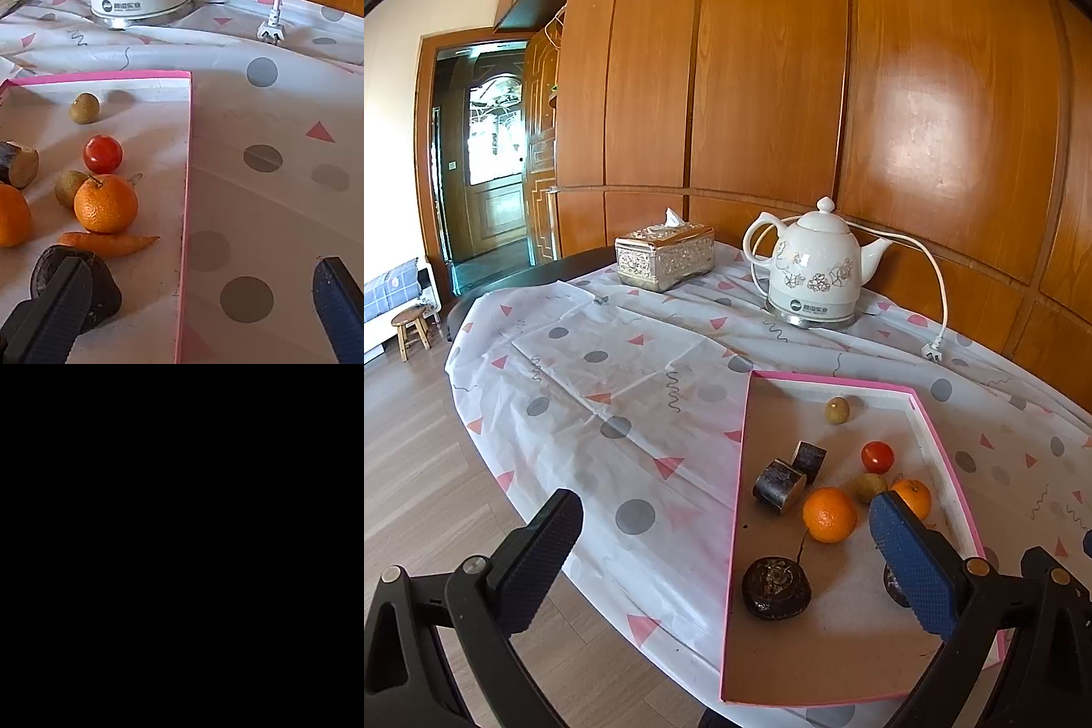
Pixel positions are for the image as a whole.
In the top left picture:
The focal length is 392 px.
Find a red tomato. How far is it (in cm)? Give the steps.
Pixel: (102, 153)
Edges: (82, 154), (123, 154)
Apparent size = 123 - 82 = 41 px
Real size ≈ 3.1 cm
Depth = focal length * real size / apparent size = 392 * 3.1 / 41 = 29.6 cm
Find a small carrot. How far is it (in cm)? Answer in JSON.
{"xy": [108, 244], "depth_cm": 22.6}
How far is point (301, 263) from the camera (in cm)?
23.5
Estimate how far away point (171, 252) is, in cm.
23.6
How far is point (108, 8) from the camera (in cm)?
49.4
